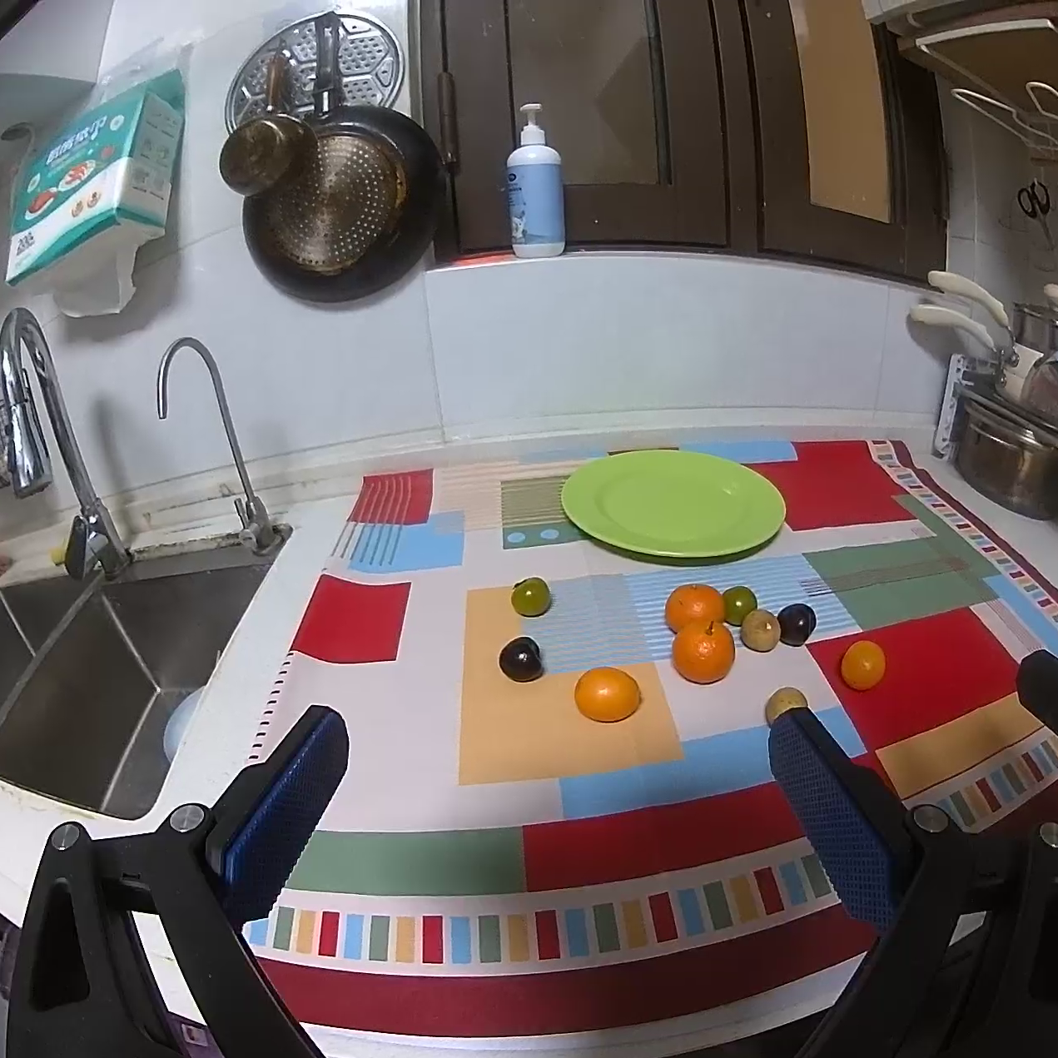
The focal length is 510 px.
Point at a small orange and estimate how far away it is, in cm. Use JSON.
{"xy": [705, 648], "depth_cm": 29.4}
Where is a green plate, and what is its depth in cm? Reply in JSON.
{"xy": [691, 505], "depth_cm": 48.8}
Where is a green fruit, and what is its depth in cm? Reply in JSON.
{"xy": [529, 595], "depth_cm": 36.3}
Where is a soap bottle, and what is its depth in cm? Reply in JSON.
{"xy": [533, 166], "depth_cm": 40.7}
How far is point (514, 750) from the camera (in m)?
0.28
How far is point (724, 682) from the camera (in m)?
0.31
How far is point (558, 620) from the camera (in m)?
0.37
